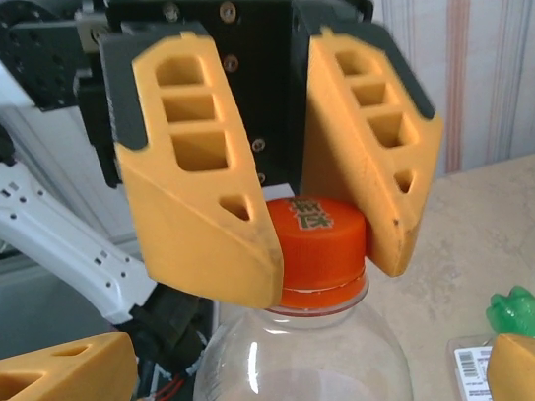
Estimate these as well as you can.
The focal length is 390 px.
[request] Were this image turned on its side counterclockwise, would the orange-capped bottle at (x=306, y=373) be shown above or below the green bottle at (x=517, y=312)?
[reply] below
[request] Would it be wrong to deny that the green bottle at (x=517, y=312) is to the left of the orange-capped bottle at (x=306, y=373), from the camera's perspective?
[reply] no
